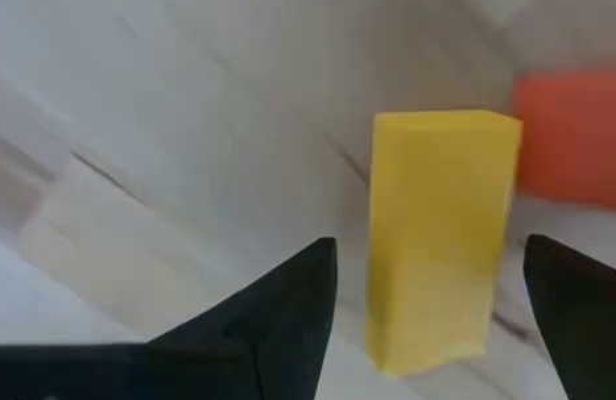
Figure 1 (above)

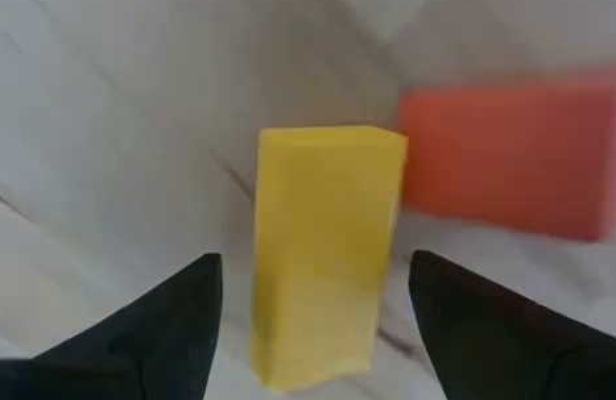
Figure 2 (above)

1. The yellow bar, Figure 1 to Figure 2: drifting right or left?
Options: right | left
left
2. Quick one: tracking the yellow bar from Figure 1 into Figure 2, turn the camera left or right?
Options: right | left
left
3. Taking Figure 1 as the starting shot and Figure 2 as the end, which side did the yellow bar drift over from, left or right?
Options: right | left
right
